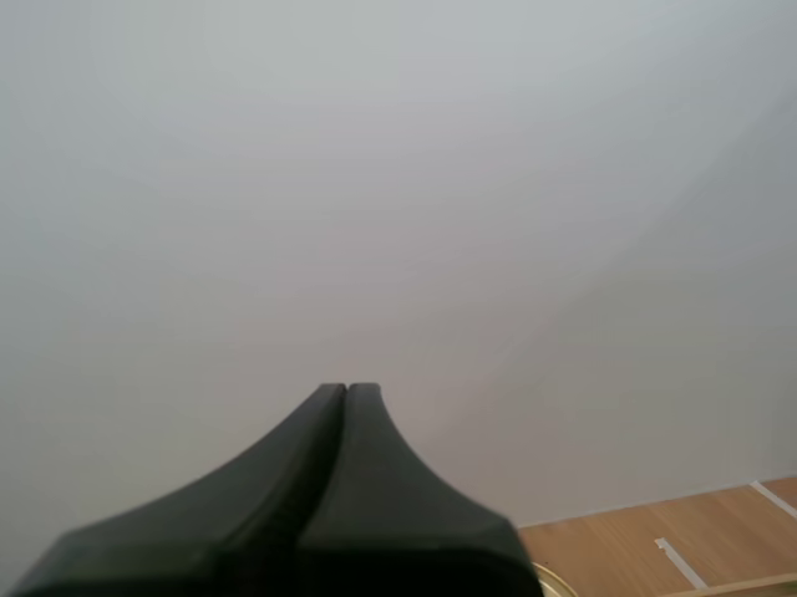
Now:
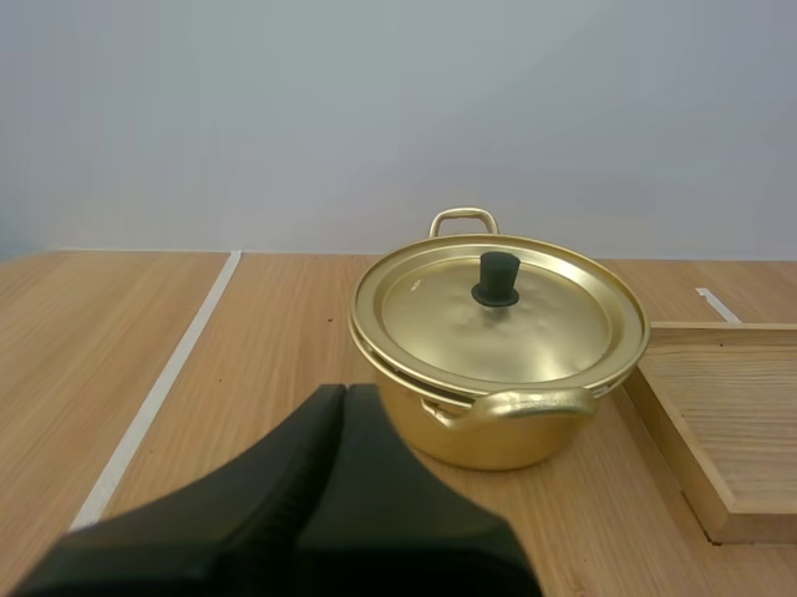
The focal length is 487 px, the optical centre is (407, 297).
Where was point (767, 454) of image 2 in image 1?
out of view
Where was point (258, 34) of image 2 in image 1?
[269, 413]
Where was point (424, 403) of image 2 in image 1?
out of view
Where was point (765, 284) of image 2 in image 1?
[712, 522]
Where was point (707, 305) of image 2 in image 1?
[668, 561]
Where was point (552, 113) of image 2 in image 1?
[500, 423]
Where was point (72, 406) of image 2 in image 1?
out of view
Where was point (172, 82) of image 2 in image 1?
[205, 456]
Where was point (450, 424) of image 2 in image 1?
out of view
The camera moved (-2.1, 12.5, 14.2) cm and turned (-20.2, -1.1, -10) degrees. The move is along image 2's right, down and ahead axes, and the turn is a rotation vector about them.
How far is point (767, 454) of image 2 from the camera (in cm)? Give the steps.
In image 1: out of view, so can't triangulate
Estimated depth: about 28.0 cm
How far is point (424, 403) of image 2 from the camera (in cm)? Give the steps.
In image 1: out of view, so can't triangulate
Estimated depth: about 24.0 cm
